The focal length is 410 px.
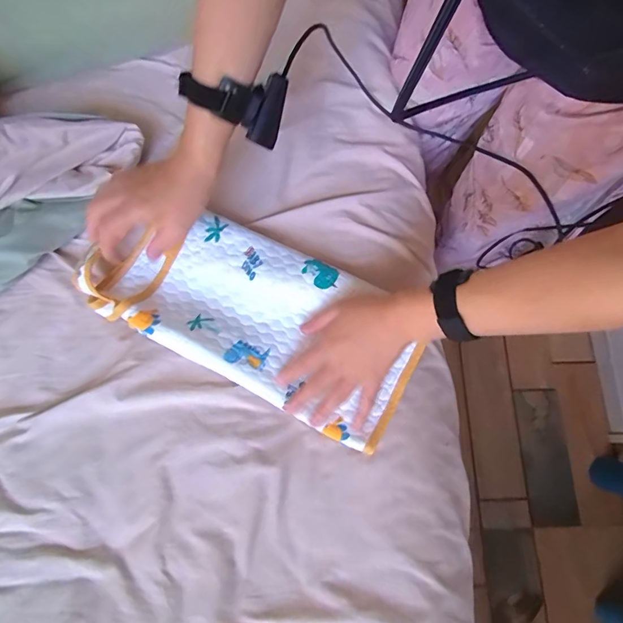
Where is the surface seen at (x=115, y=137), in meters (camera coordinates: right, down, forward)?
(-0.258, -0.229, 0.541)

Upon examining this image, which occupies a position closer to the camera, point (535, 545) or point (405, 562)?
point (405, 562)

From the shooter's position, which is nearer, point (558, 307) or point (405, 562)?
point (558, 307)

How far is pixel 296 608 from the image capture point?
1.323 feet

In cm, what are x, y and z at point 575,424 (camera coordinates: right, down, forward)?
(64.1, 27.5, 99.5)

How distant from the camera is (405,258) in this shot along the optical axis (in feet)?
1.686

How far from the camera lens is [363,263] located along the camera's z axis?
1.672ft

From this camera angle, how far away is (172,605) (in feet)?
1.330

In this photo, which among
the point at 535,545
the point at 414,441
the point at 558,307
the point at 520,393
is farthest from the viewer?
the point at 520,393

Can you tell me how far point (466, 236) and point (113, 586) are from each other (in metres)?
0.615

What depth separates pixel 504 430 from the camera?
1.024 m

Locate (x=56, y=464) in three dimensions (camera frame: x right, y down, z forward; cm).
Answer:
(-27.8, 16.7, 44.7)

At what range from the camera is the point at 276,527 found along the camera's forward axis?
42.5cm

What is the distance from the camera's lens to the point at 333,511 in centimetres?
42.9

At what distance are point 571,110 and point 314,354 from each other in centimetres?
36.9

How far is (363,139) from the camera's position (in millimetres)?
572

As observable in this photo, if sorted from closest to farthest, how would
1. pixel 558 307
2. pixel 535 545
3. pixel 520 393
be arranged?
1. pixel 558 307
2. pixel 535 545
3. pixel 520 393

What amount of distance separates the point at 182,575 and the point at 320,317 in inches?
11.70

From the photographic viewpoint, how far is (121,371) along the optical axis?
472mm

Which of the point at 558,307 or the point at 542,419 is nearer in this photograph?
the point at 558,307

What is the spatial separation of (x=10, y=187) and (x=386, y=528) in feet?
1.926

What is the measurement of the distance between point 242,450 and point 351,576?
0.542 feet

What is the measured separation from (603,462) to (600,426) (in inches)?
3.33
